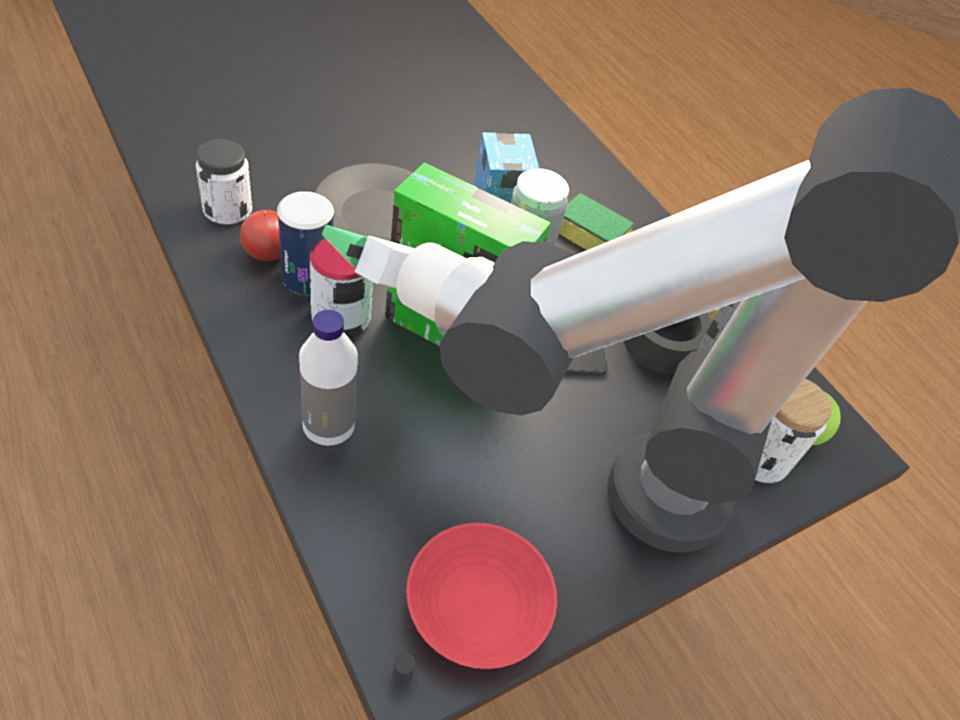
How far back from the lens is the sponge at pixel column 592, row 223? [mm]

1161 mm

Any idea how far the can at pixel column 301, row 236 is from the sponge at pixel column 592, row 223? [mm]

424 mm

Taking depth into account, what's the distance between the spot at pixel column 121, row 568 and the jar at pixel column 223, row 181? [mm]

771 mm

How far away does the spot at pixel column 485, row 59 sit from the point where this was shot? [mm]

1463 mm

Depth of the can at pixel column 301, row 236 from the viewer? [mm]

965 mm

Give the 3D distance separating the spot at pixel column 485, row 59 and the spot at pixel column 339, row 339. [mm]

852 mm

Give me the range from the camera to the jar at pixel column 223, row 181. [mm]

1046 mm

